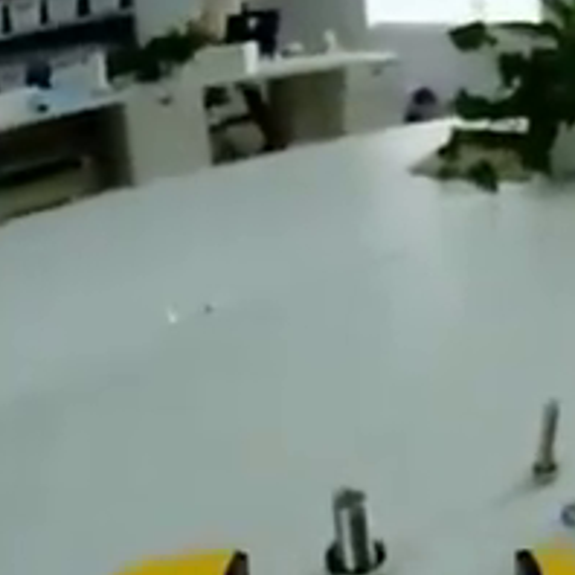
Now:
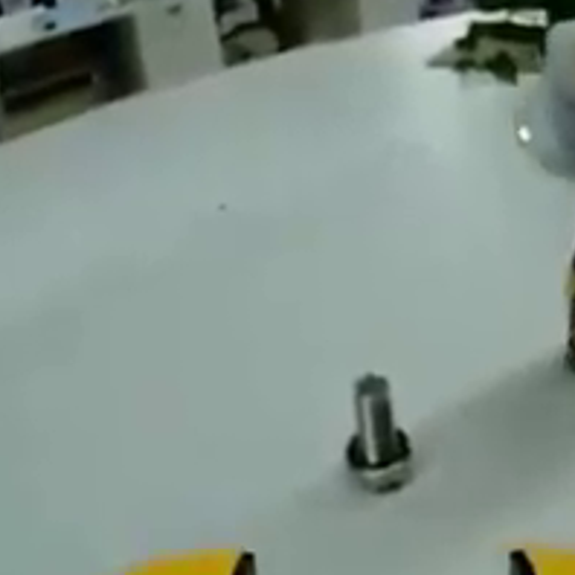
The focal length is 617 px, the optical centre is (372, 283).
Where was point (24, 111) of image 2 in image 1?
[13, 190]
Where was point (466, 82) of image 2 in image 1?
[446, 192]
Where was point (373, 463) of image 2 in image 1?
[351, 570]
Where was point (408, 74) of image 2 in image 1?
[391, 179]
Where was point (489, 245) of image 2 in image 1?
[467, 356]
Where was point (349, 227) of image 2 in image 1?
[333, 336]
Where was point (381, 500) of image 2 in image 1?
out of view
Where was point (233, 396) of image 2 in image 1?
[218, 498]
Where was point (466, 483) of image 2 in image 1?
out of view
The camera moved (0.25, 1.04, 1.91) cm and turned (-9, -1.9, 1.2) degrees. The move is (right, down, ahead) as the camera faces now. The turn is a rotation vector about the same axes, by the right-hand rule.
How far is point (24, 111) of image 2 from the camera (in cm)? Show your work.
Match in image 1: (13, 190)
Lens distortion: too large to triangulate
Depth by eye ≈ 372.8 cm
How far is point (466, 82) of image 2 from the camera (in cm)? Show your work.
Match in image 1: (446, 192)
Lens distortion: too large to triangulate
Depth by eye ≈ 91.9 cm
